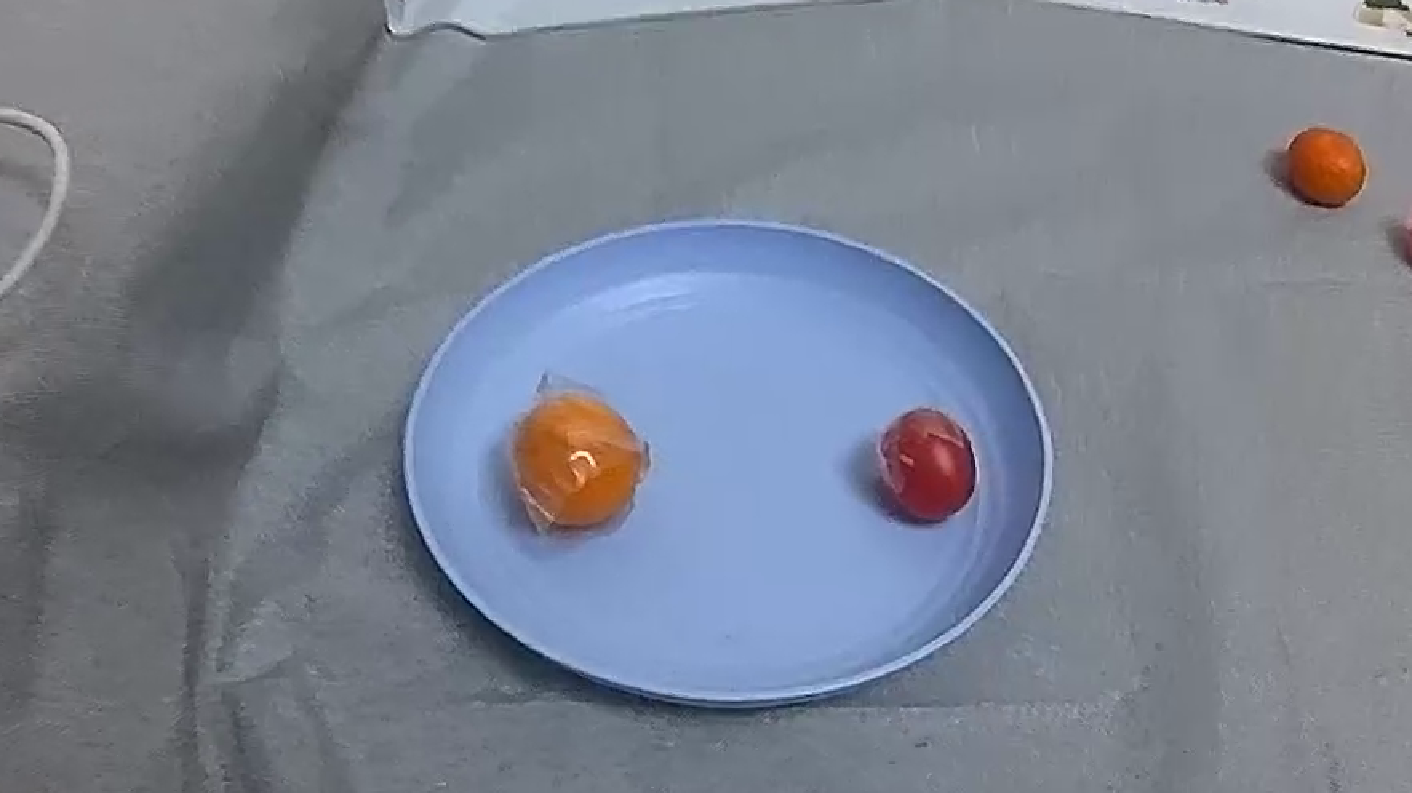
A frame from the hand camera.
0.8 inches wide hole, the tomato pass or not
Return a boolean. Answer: False
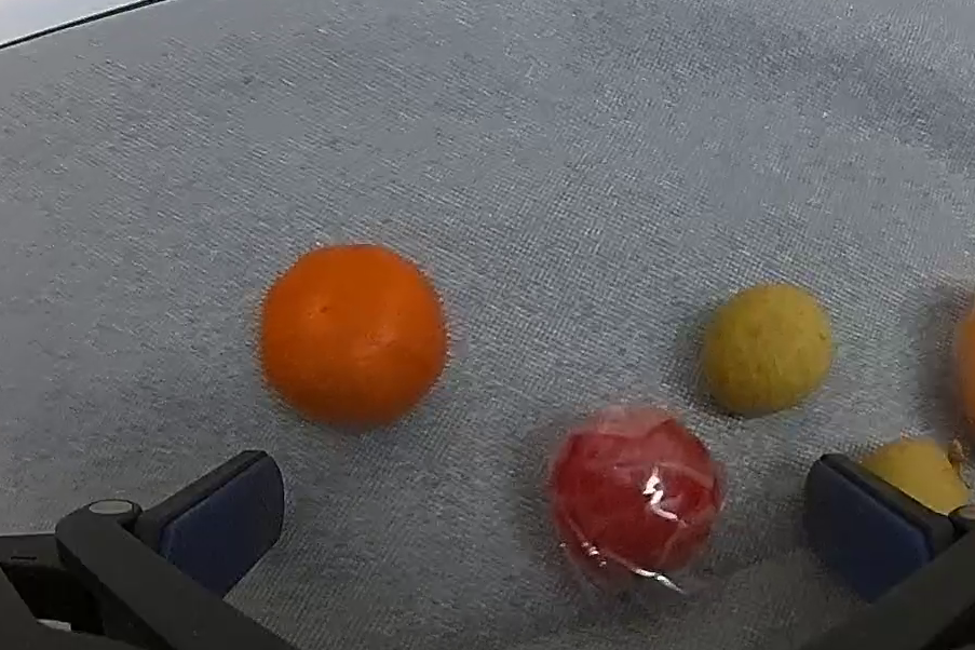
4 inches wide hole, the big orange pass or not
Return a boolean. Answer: True
